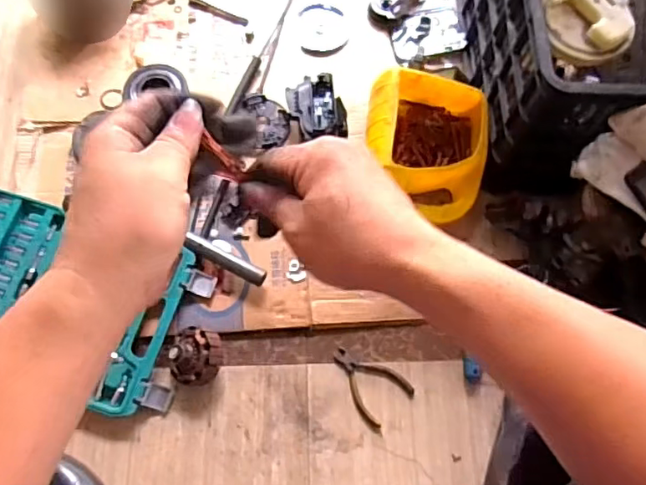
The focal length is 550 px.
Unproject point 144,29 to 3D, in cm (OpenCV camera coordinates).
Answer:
(-32.5, -38.7, 99.8)

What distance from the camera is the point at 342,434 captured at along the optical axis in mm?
771

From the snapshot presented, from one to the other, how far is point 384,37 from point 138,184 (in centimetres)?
82.2

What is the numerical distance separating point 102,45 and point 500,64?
67.6cm

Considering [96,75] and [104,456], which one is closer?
[104,456]

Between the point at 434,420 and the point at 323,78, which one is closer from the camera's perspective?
the point at 434,420

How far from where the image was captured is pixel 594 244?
0.80m

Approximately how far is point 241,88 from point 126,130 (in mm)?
680

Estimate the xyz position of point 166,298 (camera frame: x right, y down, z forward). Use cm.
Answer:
(-22.4, 8.1, 78.9)

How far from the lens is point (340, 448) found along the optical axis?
765mm

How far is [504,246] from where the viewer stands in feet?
2.88

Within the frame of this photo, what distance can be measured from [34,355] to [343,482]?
595 millimetres

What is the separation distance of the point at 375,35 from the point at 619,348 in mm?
845

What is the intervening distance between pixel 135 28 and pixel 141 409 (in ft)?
2.20

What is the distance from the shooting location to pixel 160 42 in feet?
3.24

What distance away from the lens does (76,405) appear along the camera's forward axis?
10.90 inches

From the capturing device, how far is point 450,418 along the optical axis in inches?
31.10

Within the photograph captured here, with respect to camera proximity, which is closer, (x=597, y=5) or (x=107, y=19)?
(x=597, y=5)

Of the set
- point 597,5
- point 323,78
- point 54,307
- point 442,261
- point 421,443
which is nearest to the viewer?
point 54,307

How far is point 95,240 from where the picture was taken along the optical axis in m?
0.26

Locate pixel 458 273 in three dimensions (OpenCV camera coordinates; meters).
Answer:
(0.066, 0.015, 0.271)

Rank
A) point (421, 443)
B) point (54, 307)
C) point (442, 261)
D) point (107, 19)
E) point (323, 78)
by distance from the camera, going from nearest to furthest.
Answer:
point (54, 307), point (442, 261), point (421, 443), point (323, 78), point (107, 19)

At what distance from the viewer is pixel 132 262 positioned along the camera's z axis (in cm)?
26.4
